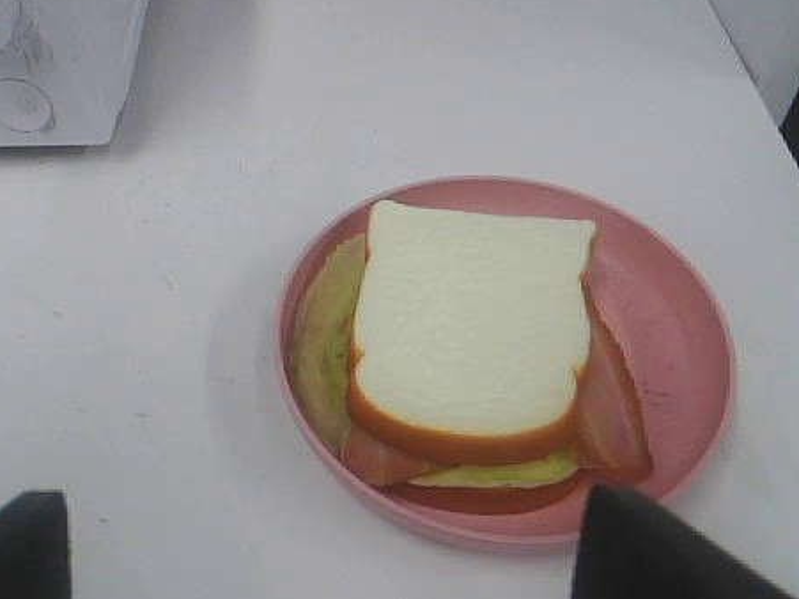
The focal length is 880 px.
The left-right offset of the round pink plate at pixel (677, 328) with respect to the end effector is 0.177 m right.
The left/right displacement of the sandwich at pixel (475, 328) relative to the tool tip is 0.071 m right.
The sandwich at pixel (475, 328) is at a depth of 0.379 m.
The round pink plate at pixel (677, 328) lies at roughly 0.429 m from the camera.
